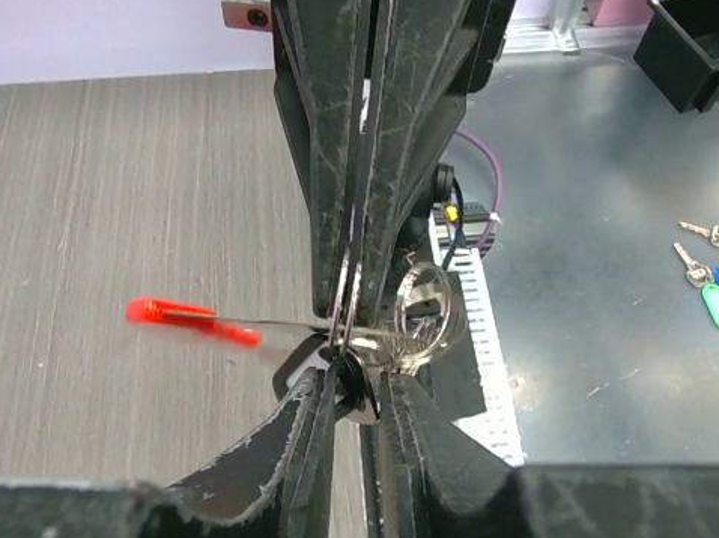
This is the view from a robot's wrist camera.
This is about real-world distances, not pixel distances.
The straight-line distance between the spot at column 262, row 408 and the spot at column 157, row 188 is 28.0 centimetres.
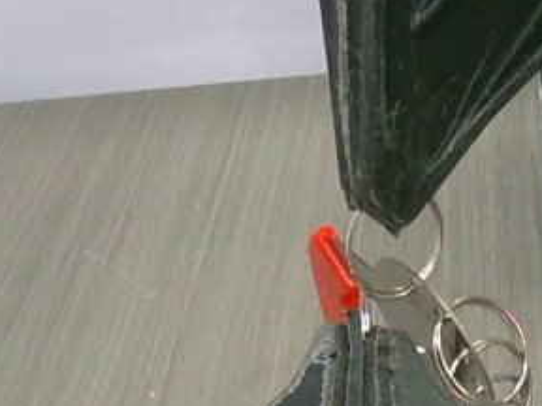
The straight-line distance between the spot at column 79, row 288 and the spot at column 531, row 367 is 37.3 centimetres.
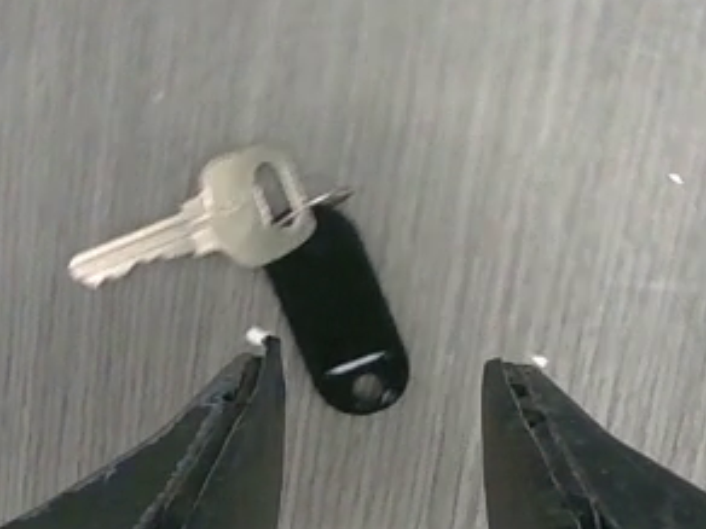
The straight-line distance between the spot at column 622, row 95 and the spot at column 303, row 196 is 7.1 centimetres.
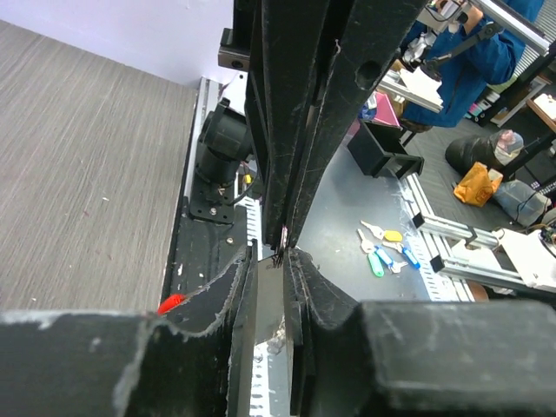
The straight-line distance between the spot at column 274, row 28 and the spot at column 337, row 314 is 8.6 centimetres.
